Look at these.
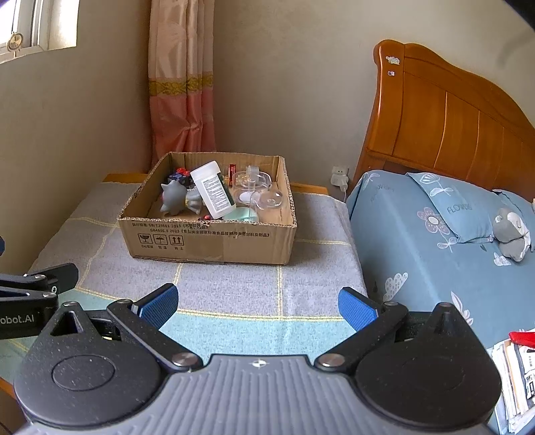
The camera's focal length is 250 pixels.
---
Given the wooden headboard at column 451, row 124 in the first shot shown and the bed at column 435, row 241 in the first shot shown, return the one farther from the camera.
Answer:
The wooden headboard
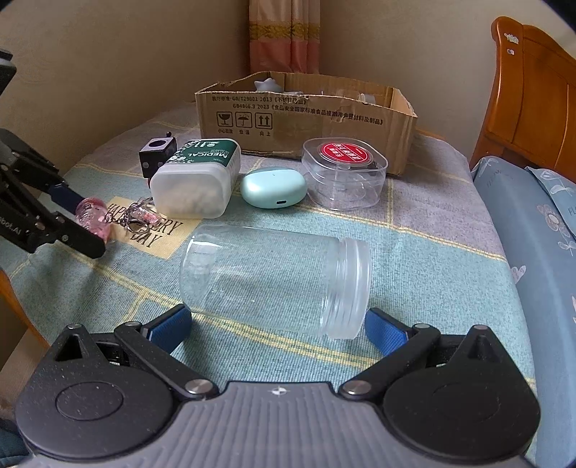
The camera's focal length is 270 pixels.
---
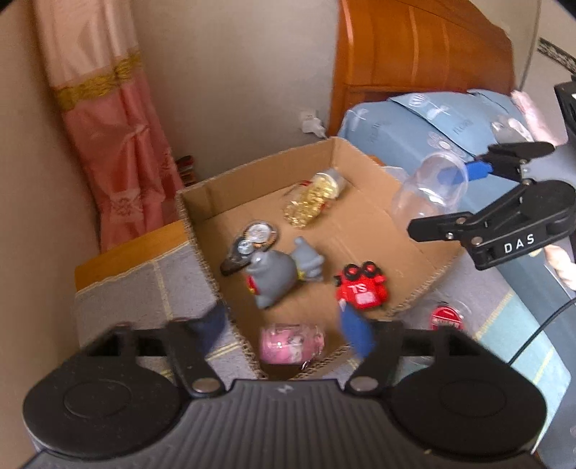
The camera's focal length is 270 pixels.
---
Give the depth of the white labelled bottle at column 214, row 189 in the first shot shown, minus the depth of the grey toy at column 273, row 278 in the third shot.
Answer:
12.2 centimeters
